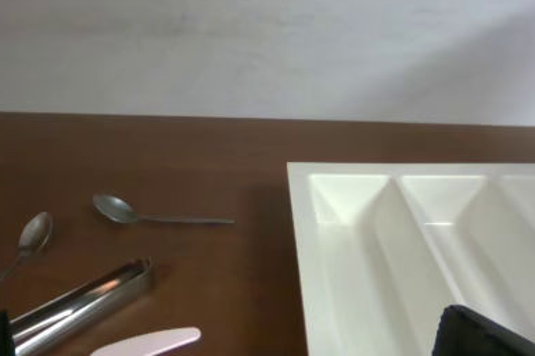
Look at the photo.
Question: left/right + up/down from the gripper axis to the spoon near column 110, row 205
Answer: 4.3 in to the left, 5.5 in down

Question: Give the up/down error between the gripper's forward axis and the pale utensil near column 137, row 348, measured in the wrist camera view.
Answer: 6.3 in down

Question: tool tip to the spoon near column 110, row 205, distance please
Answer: 13.6 in

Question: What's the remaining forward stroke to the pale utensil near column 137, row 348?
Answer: 5.7 in

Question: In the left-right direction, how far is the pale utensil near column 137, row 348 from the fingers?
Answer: 2.3 in to the left

